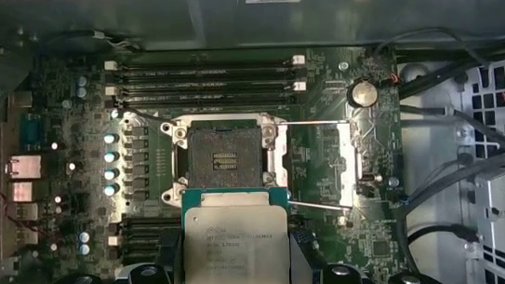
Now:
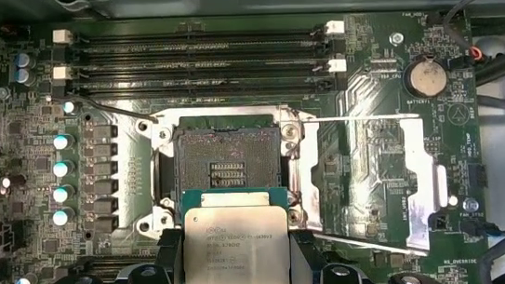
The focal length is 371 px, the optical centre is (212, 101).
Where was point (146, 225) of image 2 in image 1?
[168, 196]
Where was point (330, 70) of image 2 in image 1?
[295, 89]
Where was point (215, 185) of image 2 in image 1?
[216, 168]
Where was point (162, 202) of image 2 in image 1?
[179, 180]
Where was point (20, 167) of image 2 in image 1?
[79, 156]
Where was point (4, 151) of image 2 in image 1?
[67, 144]
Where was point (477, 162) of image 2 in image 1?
[399, 152]
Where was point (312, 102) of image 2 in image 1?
[283, 111]
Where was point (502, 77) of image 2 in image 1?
[422, 92]
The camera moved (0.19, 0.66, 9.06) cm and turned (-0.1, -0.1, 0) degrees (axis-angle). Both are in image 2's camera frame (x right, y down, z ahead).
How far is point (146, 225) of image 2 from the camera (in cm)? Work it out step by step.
In image 1: (168, 196)
Lens distortion: small
Without the rotation = (168, 196) rotated by (0.1, 0.1, 0) degrees = (169, 195)
Shift in y = 195 − 225 = -30 px
Pixels from centre = 195 − 101 = 94 px
Depth = (focal length × move down − pixels from centre × move ahead) / shift = (371 × 0.66 − 94 × 9.06) / (-30) = (244.86 − 851.64) / (-30) = -606.78 / (-30) = 20.2 cm
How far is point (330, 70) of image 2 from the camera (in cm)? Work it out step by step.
In image 1: (295, 89)
Lens distortion: small
Without the rotation = (295, 89) rotated by (0.1, 0.1, 0) degrees = (296, 88)
Shift in x = 296 − 330 = -34 px
Pixels from centre = 296 − 212 = 84 px
Depth = (focal length × move right − pixels from centre × move ahead) / shift = (371 × 0.19 − 84 × 9.06) / (-34) = (70.49 − 761.04) / (-34) = -690.55 / (-34) = 20.3 cm
